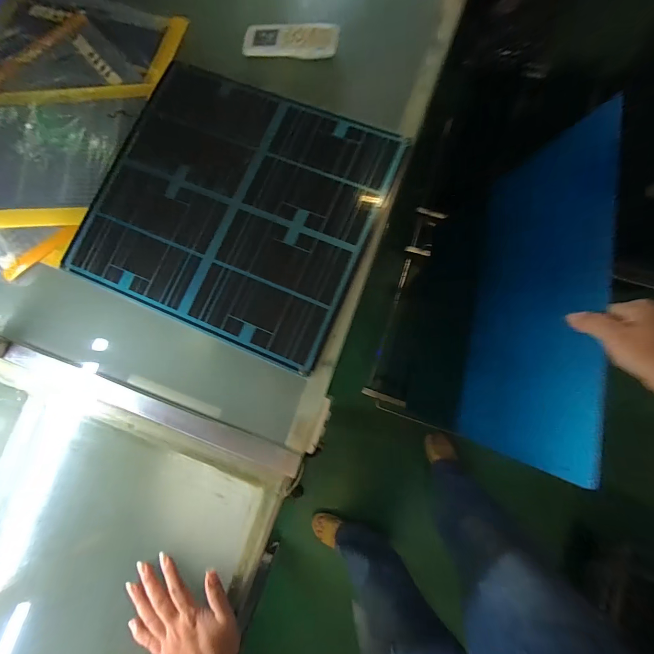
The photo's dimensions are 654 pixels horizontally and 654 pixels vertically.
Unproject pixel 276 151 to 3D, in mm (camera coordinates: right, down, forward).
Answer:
(-83, -287, 535)

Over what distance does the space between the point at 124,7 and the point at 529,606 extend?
121.9cm

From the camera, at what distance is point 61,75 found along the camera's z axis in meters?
0.587

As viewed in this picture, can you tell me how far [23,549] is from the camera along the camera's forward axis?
66.5cm

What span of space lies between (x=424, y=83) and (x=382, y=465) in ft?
3.550

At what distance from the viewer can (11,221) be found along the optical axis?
21.56 inches

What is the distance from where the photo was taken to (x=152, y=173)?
547mm

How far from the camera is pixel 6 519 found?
0.536m

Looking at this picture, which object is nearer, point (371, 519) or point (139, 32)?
point (139, 32)

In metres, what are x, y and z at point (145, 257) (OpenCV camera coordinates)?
(-0.293, -0.112, 0.529)

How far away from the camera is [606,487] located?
0.920 m

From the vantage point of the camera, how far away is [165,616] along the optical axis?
0.423 meters

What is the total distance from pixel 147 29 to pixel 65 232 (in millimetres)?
398

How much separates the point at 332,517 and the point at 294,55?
1.251 m

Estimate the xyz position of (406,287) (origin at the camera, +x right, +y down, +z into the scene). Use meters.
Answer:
(0.272, -0.137, 1.119)

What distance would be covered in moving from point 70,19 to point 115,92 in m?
0.198

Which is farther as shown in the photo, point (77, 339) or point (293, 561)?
point (293, 561)

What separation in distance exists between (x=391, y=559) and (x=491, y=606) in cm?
42.2

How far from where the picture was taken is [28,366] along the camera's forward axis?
53.4cm

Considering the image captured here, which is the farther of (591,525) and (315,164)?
(591,525)

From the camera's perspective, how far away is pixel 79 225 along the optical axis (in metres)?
0.547

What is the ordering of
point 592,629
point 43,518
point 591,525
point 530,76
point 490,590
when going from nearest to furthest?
point 592,629
point 490,590
point 43,518
point 591,525
point 530,76

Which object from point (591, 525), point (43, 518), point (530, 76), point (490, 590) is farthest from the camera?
point (530, 76)
